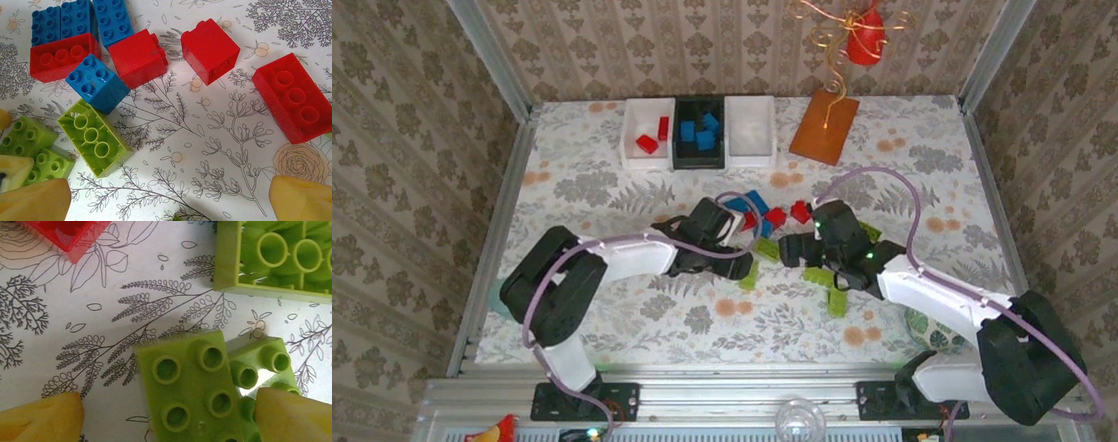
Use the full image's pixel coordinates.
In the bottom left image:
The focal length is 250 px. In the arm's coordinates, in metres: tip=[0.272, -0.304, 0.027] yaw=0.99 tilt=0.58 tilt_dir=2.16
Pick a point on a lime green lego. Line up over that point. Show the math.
Lime green lego: pixel (188, 403)
Going straight down, the gripper lands at: (168, 402)
Error right in the image ≈ 0.005 m
Error up in the image ≈ 0.002 m
Image right, in the arm's axes = (cos(yaw), sin(yaw)) = (cos(0.99), sin(0.99)) = (0.549, 0.836)
Image up, in the arm's axes = (-sin(yaw), cos(yaw)) = (-0.836, 0.549)
Move = error right × image right + error up × image up = 0.005 × (0.549, 0.836) + 0.002 × (-0.836, 0.549) = (0.001, 0.005) m
Goal = tip + move = (0.272, -0.304) + (0.001, 0.005) = (0.273, -0.299) m
Length of the move = √(0.001² + 0.005²) = 0.005 m
Lined up already (within 0.02 m)? 0.005 < 0.02, so yes
